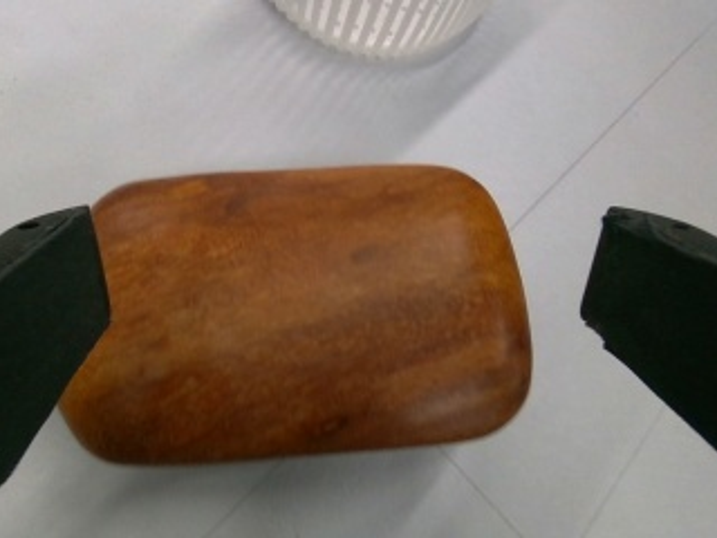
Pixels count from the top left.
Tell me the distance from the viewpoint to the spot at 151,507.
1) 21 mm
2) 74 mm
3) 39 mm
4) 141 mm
4

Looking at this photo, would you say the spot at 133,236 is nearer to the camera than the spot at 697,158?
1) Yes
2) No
1

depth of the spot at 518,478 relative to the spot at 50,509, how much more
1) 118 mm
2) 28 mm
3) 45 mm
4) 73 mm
3

